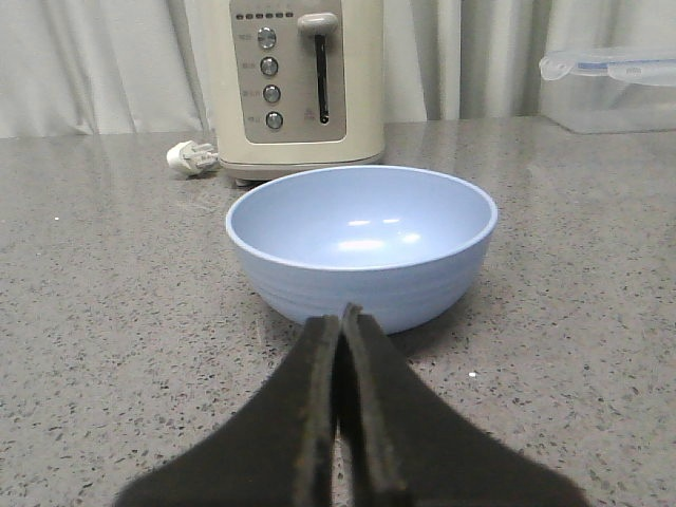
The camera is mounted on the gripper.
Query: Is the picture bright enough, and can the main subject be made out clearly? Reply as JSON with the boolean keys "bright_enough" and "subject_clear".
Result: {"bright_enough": true, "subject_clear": true}
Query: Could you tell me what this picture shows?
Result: A light blue bowl sits on a speckled countertop in front of a cream toaster, with dark gripper fingers reaching in from the bottom of the view.
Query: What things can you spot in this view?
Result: I can see a bowl, a toaster, a white plug, a clear plastic container, a speckled counter, a pale curtain and dark gripper fingers.
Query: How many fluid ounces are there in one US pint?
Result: There are 16 US fluid ounces in one US pint.
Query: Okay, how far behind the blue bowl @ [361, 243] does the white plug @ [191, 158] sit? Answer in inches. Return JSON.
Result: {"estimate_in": 6.6}
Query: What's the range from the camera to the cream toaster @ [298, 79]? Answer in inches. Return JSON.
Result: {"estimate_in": 15.9}
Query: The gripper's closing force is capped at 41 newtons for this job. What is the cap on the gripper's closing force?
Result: The closing force is capped at 41 newtons.
